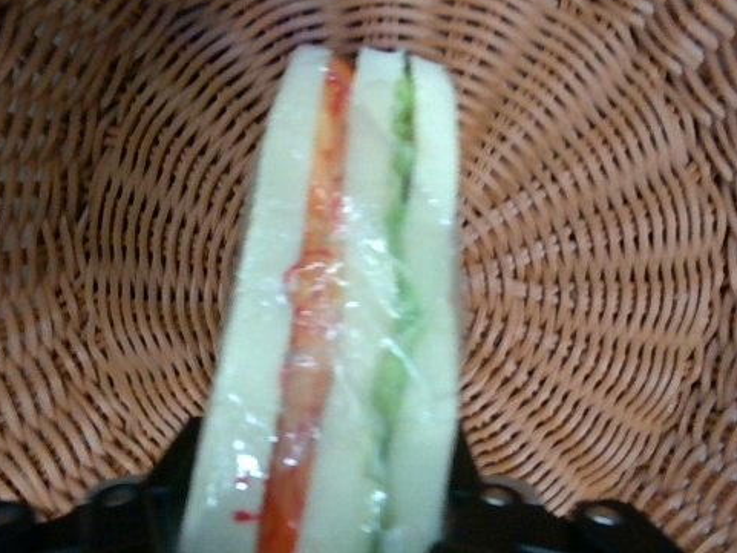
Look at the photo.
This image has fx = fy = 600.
Q: The point at (x=619, y=409) and the point at (x=552, y=149): distance in centimeters?
A: Close to 9.3 cm.
Q: How far would I have to move to get from the point at (x=417, y=198) to the point at (x=224, y=137) in a straight line in centimeters?
A: Approximately 8.7 cm.
Q: Q: distance between the point at (x=158, y=455) and the point at (x=160, y=161) in centimeters?
A: I get 10.5 cm.
Q: From the camera, how far is the point at (x=619, y=409) in centimeters?
A: Close to 20.5 cm.
